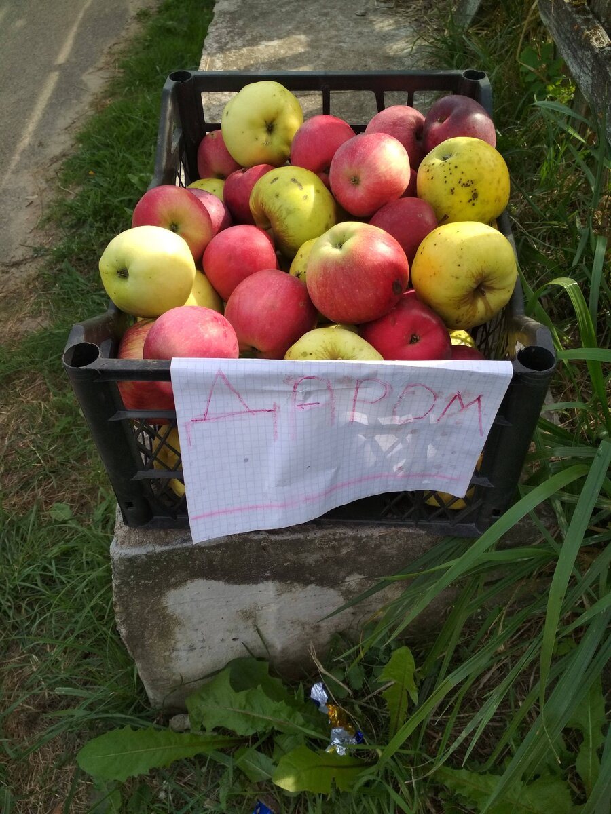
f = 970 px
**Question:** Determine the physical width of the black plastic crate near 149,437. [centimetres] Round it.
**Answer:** Roughly 30 centimetres.

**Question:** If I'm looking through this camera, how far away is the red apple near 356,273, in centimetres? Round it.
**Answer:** Roughly 65 centimetres.

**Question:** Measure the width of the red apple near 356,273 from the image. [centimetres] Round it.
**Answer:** Roughly 7 centimetres.

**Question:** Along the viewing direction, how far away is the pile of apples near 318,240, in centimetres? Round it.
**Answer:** Roughly 69 centimetres.

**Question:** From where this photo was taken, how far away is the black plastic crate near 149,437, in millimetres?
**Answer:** Roughly 683 millimetres.

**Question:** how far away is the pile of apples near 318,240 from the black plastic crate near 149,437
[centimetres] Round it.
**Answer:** Roughly 18 centimetres.

